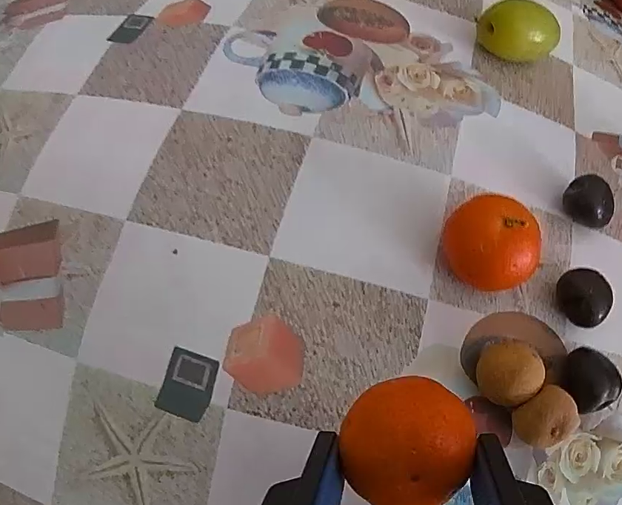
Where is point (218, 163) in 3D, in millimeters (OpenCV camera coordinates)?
(-42, -40, 199)

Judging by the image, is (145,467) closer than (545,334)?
Yes

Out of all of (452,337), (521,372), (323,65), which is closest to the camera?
(521,372)

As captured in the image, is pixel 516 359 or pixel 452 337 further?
pixel 452 337

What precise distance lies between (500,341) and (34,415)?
0.199 meters

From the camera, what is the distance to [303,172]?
0.651 ft

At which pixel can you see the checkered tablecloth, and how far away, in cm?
(98,218), 18.7 cm

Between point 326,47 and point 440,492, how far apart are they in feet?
0.705

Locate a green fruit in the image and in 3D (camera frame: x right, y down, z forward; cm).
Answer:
(518, 29), at (10.4, -12.5, 20.7)

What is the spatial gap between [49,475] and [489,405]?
18.4 cm

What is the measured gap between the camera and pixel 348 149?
0.670 feet

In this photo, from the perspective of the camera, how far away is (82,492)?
14.6 centimetres

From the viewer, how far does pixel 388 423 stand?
9.7 cm

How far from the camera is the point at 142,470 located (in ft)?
0.494

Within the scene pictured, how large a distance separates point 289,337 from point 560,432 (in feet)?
0.363

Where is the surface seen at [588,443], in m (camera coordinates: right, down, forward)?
(0.119, 0.082, 0.158)

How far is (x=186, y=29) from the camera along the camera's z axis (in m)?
0.230

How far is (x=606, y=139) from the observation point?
220mm

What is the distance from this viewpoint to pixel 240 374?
0.541 feet
